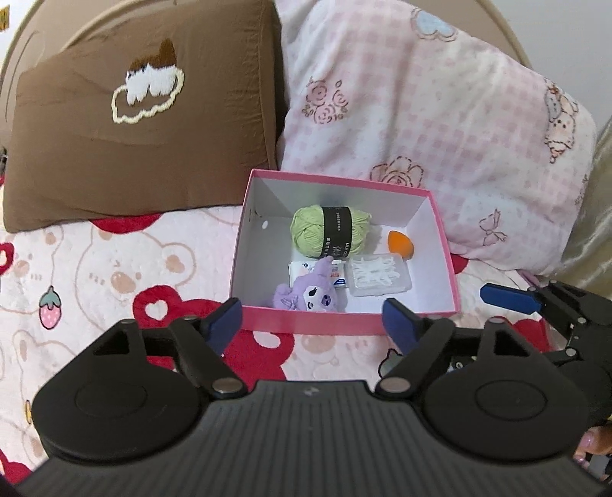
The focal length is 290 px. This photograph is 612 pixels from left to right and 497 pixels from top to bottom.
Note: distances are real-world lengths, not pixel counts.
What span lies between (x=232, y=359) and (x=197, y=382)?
0.32m

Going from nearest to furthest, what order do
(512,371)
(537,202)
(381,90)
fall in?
(512,371) < (381,90) < (537,202)

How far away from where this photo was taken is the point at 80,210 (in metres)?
0.40

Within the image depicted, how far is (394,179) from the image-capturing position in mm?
440

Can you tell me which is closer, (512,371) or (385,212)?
(512,371)

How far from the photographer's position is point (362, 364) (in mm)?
371

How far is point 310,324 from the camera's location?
1.104 feet

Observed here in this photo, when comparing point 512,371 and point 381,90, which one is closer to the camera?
point 512,371

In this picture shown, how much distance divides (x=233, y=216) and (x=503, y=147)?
472 mm

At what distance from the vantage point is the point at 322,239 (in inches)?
16.13

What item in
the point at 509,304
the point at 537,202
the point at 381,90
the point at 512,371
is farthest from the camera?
the point at 537,202

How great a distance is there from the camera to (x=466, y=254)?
49.0cm

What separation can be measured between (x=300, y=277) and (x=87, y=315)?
13.64 inches

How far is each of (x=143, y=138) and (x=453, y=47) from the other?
48.4 cm

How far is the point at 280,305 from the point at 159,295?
188 mm

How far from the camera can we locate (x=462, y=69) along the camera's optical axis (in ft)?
1.05

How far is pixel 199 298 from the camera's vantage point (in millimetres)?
389

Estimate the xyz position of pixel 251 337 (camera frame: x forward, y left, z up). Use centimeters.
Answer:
(37.3, 8.0, -14.1)

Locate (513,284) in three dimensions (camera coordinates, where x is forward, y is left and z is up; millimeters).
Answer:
(472, -421, -101)

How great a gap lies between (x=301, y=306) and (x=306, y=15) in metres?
0.41

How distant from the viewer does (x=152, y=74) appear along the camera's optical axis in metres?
0.33

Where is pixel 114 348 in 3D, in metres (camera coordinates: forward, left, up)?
(0.075, 0.066, -0.038)
